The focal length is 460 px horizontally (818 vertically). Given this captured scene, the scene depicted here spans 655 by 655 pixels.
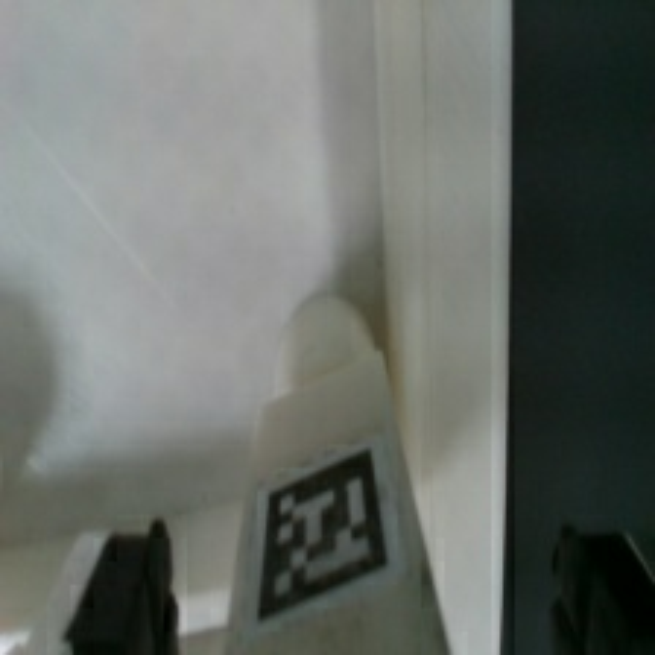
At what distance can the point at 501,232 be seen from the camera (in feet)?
0.36

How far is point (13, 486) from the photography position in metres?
0.14

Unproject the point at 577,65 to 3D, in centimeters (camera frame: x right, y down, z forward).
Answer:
(7.1, -4.2, 13.5)

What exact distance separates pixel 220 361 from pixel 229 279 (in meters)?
0.01

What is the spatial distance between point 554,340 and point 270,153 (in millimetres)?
96

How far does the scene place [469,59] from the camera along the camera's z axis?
10.4 centimetres

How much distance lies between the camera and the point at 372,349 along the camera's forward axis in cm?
13.2

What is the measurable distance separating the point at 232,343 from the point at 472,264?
2.76 inches

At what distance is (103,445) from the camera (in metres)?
0.14

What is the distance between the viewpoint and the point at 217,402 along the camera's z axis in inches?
5.55

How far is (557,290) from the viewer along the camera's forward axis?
0.15 m

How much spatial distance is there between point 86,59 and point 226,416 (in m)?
0.07

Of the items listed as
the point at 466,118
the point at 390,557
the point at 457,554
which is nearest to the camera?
the point at 390,557

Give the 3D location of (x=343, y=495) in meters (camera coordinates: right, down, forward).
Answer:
(0.002, 0.017, 0.081)

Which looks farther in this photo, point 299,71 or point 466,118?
point 299,71

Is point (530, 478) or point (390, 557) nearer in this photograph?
point (390, 557)

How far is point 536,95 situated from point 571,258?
0.105 ft

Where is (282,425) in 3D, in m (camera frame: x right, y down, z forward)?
(-0.011, 0.012, 0.099)

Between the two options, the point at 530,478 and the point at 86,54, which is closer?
the point at 86,54

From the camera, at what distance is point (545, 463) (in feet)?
0.52

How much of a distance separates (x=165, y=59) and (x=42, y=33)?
0.101 ft

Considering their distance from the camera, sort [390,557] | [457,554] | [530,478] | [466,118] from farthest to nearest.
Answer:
1. [530,478]
2. [457,554]
3. [466,118]
4. [390,557]

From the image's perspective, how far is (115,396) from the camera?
0.14 metres
